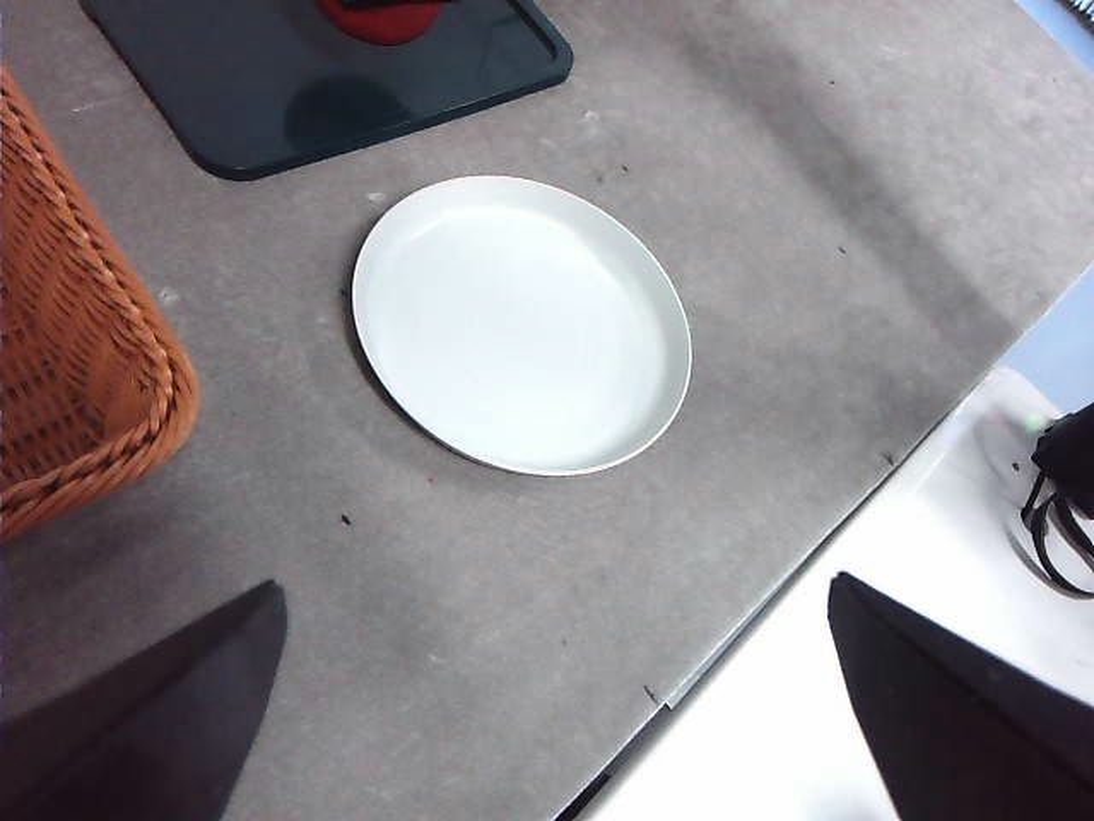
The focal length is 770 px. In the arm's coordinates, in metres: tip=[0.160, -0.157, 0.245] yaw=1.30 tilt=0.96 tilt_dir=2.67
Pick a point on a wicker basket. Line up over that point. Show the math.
Wicker basket: at (96, 372)
Spot straight below the gripper: (400, 791)
Error right in the image ≈ -0.142 m
Error up in the image ≈ 0.141 m
Image right, in the arm's axes = (cos(yaw), sin(yaw)) = (cos(1.30), sin(1.30)) = (0.267, 0.964)
Image up, in the arm's axes = (-sin(yaw), cos(yaw)) = (-0.964, 0.267)
Move = error right × image right + error up × image up = -0.142 × (0.267, 0.964) + 0.141 × (-0.964, 0.267) = (-0.174, -0.099) m
Goal = tip + move = (0.160, -0.157) + (-0.174, -0.099) = (-0.014, -0.256) m
Distance to move = √((-0.174)² + (-0.099)²) = 0.200 m
Lined up before the move (within 0.02 m)? 0.200 ≥ 0.02, so no
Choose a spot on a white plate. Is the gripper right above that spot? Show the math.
White plate: at (522, 325)
Spot straight below the gripper: (400, 791)
Error right in the image ≈ 0.038 m
Error up in the image ≈ 0.230 m
Image right, in the arm's axes = (cos(yaw), sin(yaw)) = (cos(1.30), sin(1.30)) = (0.267, 0.964)
Image up, in the arm's axes = (-sin(yaw), cos(yaw)) = (-0.964, 0.267)
Move = error right × image right + error up × image up = 0.038 × (0.267, 0.964) + 0.230 × (-0.964, 0.267) = (-0.212, 0.098) m
Goal = tip + move = (0.160, -0.157) + (-0.212, 0.098) = (-0.052, -0.059) m
Distance to move = √((-0.212)² + 0.098²) = 0.234 m
Lined up (within 0.02 m)? 0.234 ≥ 0.02, so no
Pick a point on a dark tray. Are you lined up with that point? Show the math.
Dark tray: at (264, 89)
Spot straight below the gripper: (400, 791)
Error right in the image ≈ -0.118 m
Error up in the image ≈ 0.348 m
Image right, in the arm's axes = (cos(yaw), sin(yaw)) = (cos(1.30), sin(1.30)) = (0.267, 0.964)
Image up, in the arm's axes = (-sin(yaw), cos(yaw)) = (-0.964, 0.267)
Move = error right × image right + error up × image up = -0.118 × (0.267, 0.964) + 0.348 × (-0.964, 0.267) = (-0.367, -0.021) m
Goal = tip + move = (0.160, -0.157) + (-0.367, -0.021) = (-0.207, -0.178) m
Distance to move = √((-0.367)² + (-0.021)²) = 0.368 m
Lined up (within 0.02 m)? 0.368 ≥ 0.02, so no
